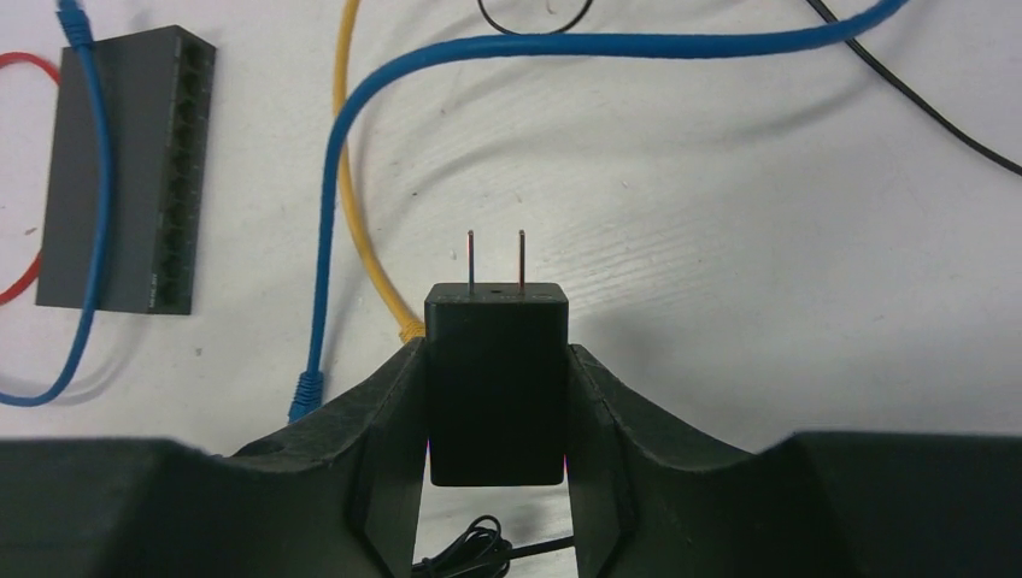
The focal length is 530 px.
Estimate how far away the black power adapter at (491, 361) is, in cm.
13.2
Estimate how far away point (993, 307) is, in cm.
16.6
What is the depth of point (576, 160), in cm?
22.0
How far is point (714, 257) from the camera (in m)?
0.198
